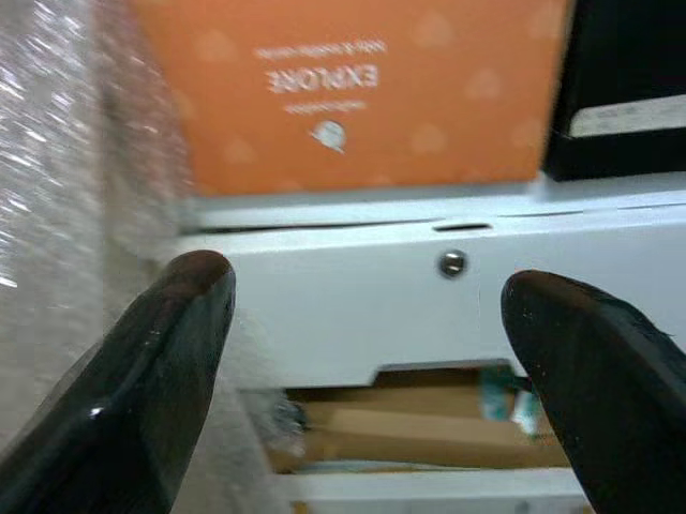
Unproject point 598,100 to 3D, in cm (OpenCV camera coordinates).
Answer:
(14.3, -9.0, 24.4)

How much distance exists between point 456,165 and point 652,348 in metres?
0.227

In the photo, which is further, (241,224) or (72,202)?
(241,224)

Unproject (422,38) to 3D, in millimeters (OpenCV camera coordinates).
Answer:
(42, -122, 237)

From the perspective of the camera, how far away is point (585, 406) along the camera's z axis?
72 millimetres

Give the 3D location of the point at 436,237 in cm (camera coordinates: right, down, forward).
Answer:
(6.1, -1.5, 29.2)

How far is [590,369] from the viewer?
71 millimetres

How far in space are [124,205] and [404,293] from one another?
18.7 centimetres

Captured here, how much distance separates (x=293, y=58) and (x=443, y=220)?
14.1 cm

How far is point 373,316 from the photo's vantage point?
32.4 cm

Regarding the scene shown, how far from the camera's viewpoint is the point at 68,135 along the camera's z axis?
0.592ft

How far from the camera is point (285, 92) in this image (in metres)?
0.254

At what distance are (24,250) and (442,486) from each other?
0.440m

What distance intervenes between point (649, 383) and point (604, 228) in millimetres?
260

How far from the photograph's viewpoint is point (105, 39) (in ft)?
0.686

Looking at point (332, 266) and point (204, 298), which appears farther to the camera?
point (332, 266)

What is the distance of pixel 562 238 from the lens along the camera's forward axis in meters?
0.287

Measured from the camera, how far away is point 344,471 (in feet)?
1.572

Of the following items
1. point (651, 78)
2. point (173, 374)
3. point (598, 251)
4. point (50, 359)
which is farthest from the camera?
point (598, 251)

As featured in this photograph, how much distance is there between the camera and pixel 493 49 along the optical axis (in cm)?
23.9

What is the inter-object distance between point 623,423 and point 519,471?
0.466 m

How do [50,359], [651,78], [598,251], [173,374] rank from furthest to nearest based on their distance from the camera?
1. [598,251]
2. [651,78]
3. [50,359]
4. [173,374]

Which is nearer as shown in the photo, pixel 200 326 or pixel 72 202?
pixel 200 326
